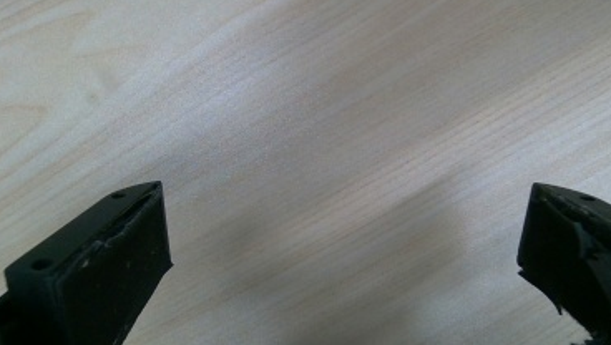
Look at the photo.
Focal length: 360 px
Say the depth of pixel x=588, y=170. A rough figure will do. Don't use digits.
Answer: One hundred sixteen millimetres.
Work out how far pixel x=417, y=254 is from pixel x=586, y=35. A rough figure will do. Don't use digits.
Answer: Ninety-two millimetres.
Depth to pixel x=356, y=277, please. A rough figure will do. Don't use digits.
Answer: One hundred nineteen millimetres.
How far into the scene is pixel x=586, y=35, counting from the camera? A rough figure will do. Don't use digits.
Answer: One hundred eighteen millimetres.
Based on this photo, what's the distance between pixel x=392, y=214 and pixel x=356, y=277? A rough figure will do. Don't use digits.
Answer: Twenty-four millimetres.
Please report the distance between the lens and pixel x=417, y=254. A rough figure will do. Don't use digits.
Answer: One hundred eighteen millimetres.
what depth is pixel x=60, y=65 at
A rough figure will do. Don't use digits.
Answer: One hundred twenty-eight millimetres.
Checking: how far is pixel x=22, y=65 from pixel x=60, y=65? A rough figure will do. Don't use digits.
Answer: Fourteen millimetres.
